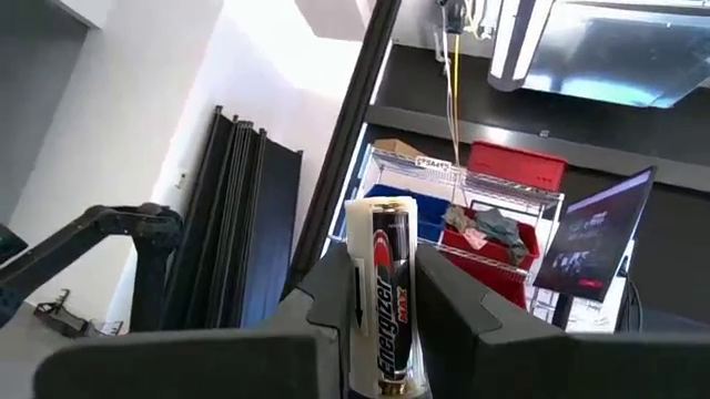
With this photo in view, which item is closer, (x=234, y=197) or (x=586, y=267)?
(x=586, y=267)

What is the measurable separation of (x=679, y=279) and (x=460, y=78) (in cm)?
235.4

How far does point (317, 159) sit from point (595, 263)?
2686 millimetres

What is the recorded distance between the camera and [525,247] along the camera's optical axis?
6.805ft

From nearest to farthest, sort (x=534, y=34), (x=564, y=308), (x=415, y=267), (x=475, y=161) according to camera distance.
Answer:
(x=415, y=267) → (x=564, y=308) → (x=534, y=34) → (x=475, y=161)

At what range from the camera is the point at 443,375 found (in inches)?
3.12

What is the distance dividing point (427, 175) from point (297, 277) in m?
2.128

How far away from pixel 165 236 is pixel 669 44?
294.1cm

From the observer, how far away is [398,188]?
2.535m

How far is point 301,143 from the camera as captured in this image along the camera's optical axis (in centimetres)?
341.1

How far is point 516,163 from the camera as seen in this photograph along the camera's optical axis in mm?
2263

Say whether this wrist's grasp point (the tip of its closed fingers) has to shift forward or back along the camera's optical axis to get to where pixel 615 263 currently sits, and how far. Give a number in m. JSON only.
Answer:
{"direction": "forward", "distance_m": 0.655}

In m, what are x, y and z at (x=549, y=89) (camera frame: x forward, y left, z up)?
(2.883, -1.573, 0.898)

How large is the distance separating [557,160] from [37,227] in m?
3.505

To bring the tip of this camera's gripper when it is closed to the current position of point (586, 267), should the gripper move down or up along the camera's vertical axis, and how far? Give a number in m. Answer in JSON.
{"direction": "down", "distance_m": 0.150}

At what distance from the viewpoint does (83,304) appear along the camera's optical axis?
2.349 meters

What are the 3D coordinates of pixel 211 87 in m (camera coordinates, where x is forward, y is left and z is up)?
(2.606, 1.047, 0.826)

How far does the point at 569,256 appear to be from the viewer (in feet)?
3.371

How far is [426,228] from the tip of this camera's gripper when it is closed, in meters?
2.137

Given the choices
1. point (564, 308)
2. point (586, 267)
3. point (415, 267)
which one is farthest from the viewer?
point (564, 308)

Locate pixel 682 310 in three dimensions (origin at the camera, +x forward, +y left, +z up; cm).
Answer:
(250.4, -230.6, -77.9)

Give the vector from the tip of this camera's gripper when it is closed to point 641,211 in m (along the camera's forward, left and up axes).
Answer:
(0.651, -0.603, -0.005)

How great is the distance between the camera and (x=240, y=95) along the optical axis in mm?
2872

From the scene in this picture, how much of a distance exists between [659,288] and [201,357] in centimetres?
343.4

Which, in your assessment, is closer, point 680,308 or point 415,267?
point 415,267

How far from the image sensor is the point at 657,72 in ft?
7.912

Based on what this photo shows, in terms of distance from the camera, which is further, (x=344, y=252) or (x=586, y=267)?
(x=586, y=267)
